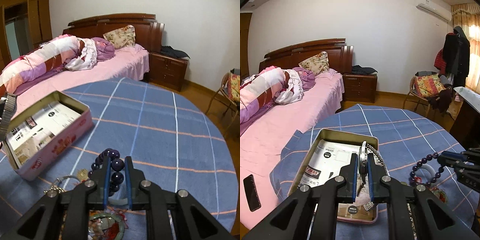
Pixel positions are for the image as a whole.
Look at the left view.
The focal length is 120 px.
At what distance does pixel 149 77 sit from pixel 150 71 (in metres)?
0.089

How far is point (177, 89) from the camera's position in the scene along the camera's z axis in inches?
61.45

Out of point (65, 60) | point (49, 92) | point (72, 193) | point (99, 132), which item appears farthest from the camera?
point (65, 60)

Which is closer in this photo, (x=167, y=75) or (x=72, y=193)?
(x=72, y=193)

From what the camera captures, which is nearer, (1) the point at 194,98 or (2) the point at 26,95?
(2) the point at 26,95

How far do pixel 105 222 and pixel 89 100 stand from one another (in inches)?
11.64

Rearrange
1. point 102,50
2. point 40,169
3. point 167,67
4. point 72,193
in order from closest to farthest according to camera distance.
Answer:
point 72,193 < point 40,169 < point 102,50 < point 167,67

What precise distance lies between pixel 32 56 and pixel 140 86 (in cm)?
94.1

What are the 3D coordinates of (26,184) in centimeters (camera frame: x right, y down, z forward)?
(-17.7, 11.8, 15.7)

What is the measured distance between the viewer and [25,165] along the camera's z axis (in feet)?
0.475

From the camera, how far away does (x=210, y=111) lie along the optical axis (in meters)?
1.286

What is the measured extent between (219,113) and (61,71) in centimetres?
191.8

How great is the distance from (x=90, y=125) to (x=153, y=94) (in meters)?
0.212

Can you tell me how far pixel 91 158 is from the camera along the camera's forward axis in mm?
214

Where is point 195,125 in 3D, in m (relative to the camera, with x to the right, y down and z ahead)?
(0.186, 0.012, 0.264)

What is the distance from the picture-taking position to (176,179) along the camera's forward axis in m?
0.177

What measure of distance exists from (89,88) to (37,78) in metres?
0.745

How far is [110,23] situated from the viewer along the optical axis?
152.1 centimetres

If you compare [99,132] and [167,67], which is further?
[167,67]

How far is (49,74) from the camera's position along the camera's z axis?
2.845 ft

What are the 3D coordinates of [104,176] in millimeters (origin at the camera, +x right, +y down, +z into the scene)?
(-11, 39, 79)

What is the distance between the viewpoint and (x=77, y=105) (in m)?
0.277

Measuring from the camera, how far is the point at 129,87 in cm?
37.8
